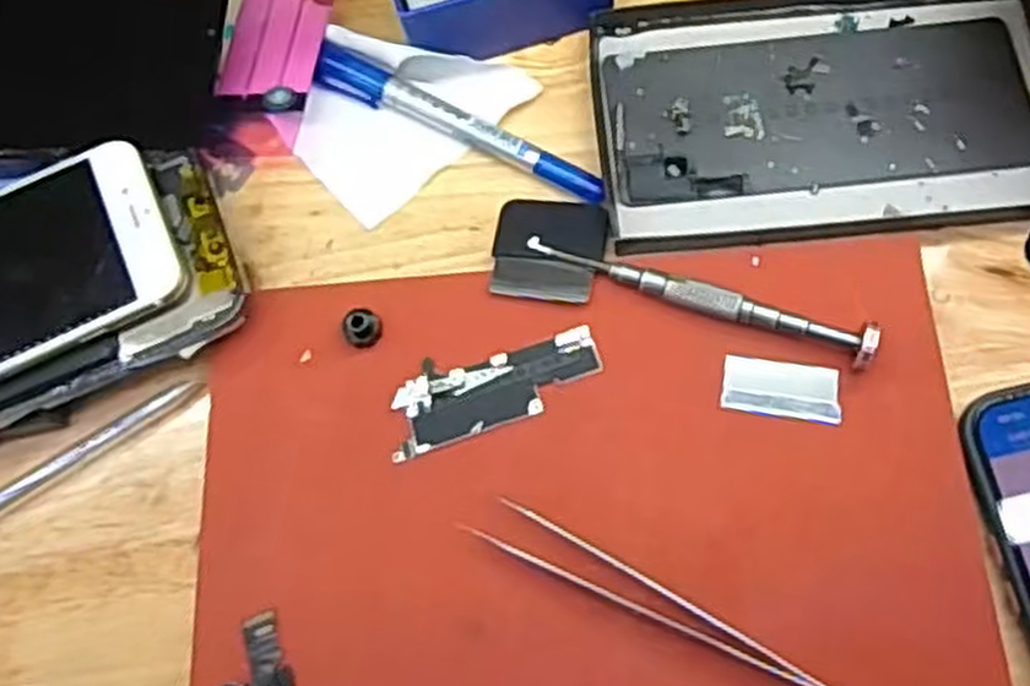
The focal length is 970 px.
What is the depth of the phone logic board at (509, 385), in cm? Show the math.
Edge pixels: (396, 417), (597, 346)
True size across the line of sight ≈ 7.2 cm
Size in the image = √((597 - 396)² + (417 - 346)²) = 213 px
Distance from the camera = focal length · true size / size in the image = 970 · 7.2 / 213 = 32.8 cm
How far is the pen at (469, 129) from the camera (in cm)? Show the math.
Edge pixels: (318, 61), (601, 184)
True size across the line of sight ≈ 11.6 cm
Size in the image = √((601 - 318)² + (184 - 61)²) = 309 px
Distance from the camera = focal length · true size / size in the image = 970 · 11.6 / 309 = 36.4 cm
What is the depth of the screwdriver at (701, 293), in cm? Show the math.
Edge pixels: (528, 253), (880, 346)
True size across the line of sight ≈ 12.4 cm
Size in the image = √((880 - 528)² + (346 - 253)²) = 364 px
Distance from the camera = focal length · true size / size in the image = 970 · 12.4 / 364 = 33.0 cm
